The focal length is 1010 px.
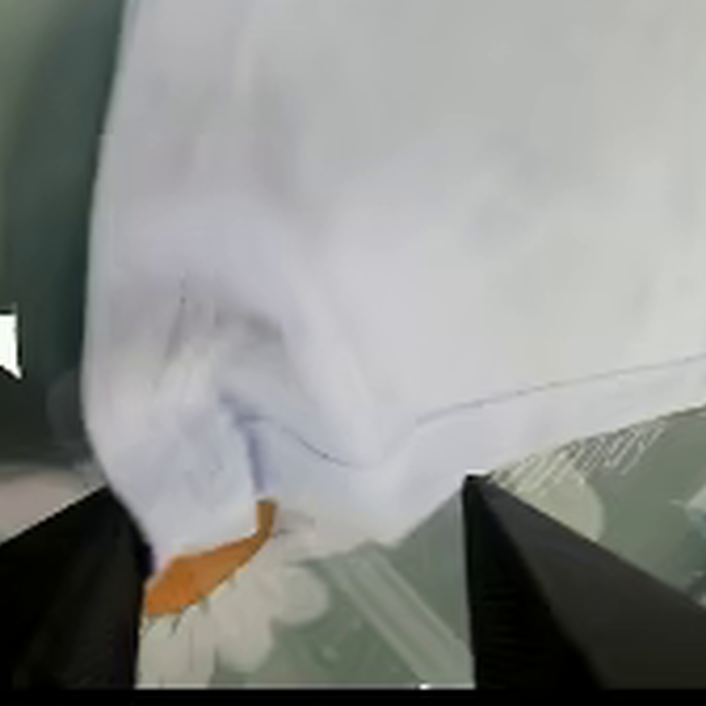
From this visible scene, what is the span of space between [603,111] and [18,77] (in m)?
0.120

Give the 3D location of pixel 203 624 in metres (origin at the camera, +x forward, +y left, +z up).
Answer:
(0.219, 0.032, -0.059)

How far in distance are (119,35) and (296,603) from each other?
151 mm

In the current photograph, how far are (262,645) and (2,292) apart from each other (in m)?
0.132

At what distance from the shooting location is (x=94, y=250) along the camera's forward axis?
142 mm

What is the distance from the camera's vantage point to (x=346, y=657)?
0.272 metres

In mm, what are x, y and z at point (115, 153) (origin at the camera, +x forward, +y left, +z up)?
(135, 32, 27)

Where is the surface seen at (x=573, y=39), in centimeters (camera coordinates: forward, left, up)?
(18.1, -3.9, 5.6)

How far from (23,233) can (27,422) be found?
3.4cm

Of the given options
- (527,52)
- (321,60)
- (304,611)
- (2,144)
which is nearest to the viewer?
(2,144)

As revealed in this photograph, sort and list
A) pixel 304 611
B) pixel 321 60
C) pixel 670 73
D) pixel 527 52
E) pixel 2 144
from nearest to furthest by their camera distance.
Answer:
pixel 2 144 → pixel 321 60 → pixel 527 52 → pixel 670 73 → pixel 304 611

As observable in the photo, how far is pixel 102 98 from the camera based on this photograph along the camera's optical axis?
130 mm

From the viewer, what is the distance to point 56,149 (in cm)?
13.0

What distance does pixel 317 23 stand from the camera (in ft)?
0.472

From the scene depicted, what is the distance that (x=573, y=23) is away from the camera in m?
0.178

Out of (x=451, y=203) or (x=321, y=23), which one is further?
(x=451, y=203)

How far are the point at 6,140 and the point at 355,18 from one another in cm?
5.4

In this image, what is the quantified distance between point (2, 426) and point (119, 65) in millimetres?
58

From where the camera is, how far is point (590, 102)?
19.5cm

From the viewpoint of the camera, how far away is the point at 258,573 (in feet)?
0.723

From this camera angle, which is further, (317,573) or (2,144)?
(317,573)

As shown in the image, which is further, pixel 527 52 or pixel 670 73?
pixel 670 73

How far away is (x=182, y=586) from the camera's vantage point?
205mm
